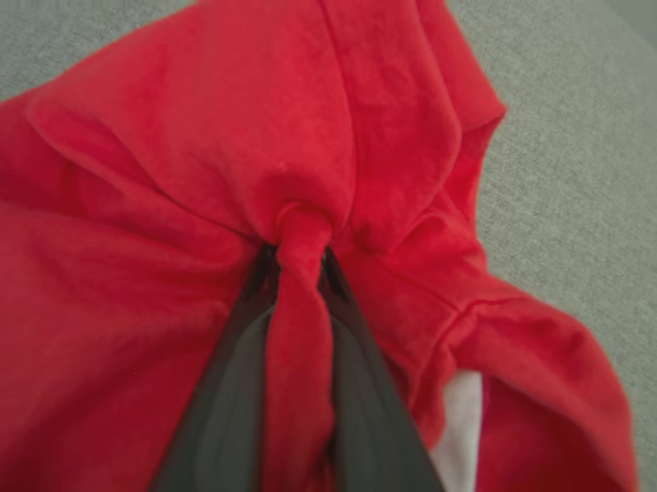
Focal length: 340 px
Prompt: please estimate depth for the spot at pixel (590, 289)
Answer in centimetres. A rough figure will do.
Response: 11 centimetres

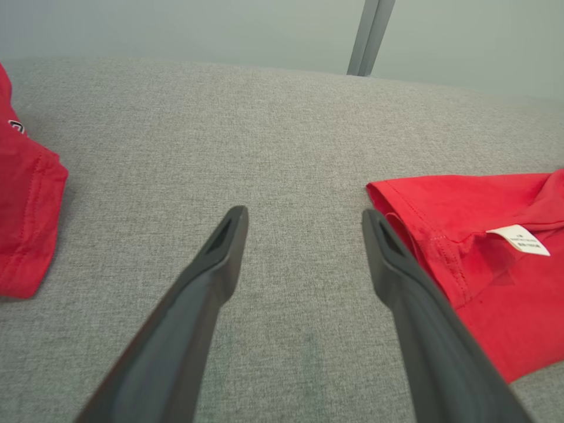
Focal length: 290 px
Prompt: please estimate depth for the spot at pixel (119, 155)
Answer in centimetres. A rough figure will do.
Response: 21 centimetres

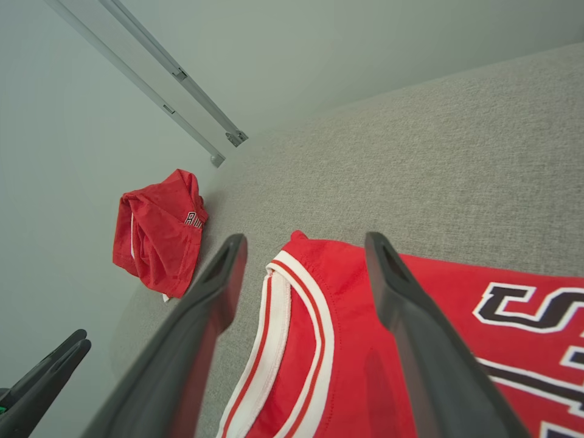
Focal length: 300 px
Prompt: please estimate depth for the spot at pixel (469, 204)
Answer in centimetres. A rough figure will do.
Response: 20 centimetres

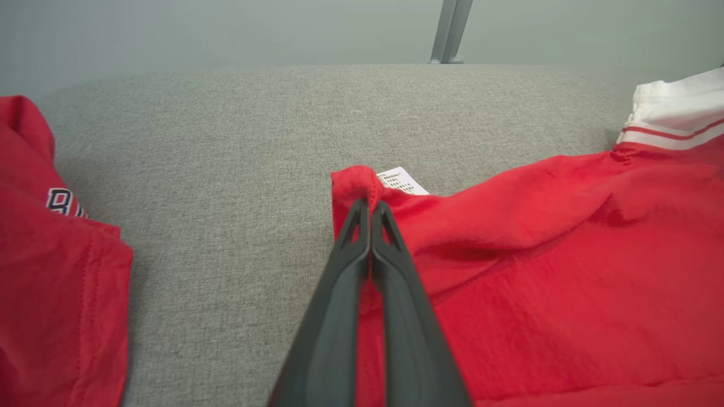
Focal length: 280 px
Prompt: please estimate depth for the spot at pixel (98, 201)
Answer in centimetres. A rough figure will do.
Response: 16 centimetres

